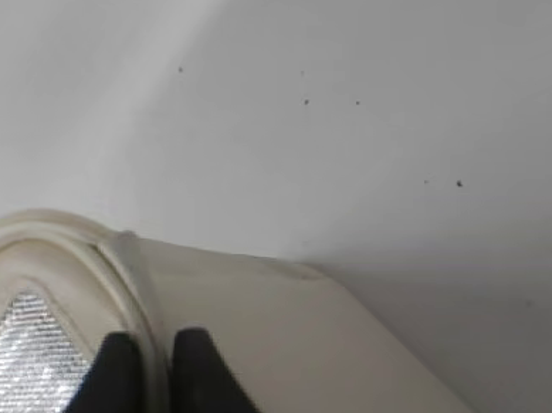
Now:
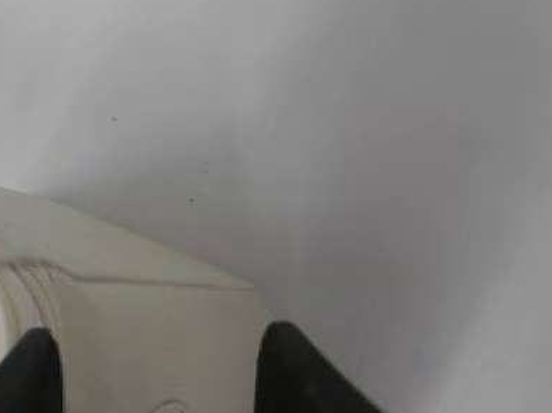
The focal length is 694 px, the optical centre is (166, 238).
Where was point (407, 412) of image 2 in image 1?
out of view
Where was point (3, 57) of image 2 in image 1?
[278, 21]
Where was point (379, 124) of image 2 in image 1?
out of view
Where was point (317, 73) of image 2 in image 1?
out of view
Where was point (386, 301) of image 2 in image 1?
out of view
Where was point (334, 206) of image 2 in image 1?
out of view
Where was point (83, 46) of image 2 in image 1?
[417, 55]
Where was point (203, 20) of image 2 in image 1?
out of view
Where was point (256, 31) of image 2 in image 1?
out of view
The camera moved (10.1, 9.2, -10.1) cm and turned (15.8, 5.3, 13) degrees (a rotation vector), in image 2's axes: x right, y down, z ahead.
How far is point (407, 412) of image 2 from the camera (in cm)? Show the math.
In image 1: out of view, so can't triangulate
Depth ~ 25.1 cm
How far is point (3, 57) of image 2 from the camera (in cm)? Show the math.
In image 1: (278, 21)
Lens distortion: small
Corrected for the turn = (278, 21) rotated by (-15.8, -5.3, -13) degrees = (182, 207)
Parallax in x = 182 - 3 = 179 px
Pixels from centre = 182 - 166 = 16 px
Depth = (focal length * move right - pixels from centre * move ahead) / parallax = (694 * 10.1 - 16 * (-10.1)) / 179 = (7009.4 - (-161.6)) / 179 = 7171 / 179 = 40.1 cm
